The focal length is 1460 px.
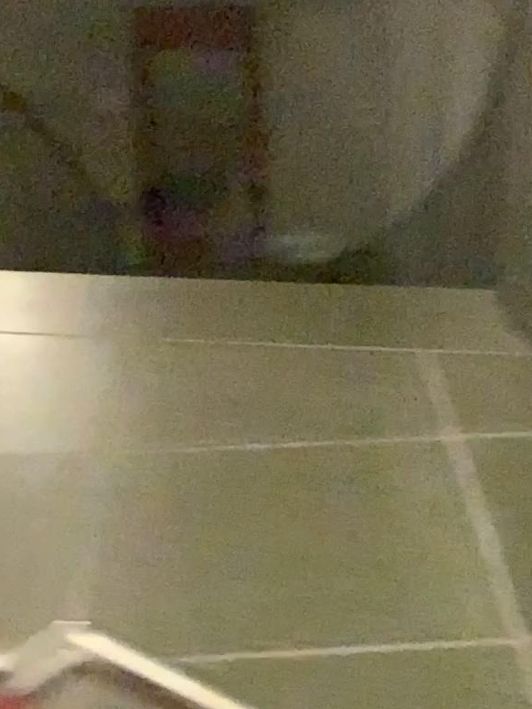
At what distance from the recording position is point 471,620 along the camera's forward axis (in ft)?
7.85

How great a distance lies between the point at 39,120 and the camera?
188 inches

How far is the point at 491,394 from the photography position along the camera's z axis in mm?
3113

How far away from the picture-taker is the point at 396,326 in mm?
3459

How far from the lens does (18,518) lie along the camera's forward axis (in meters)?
2.71

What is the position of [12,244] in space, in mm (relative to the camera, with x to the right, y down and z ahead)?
(-767, -333, 4496)

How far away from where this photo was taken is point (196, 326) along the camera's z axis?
3.49 meters

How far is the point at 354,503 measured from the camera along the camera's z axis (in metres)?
2.74

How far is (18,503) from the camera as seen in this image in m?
2.76

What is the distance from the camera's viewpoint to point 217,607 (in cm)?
245
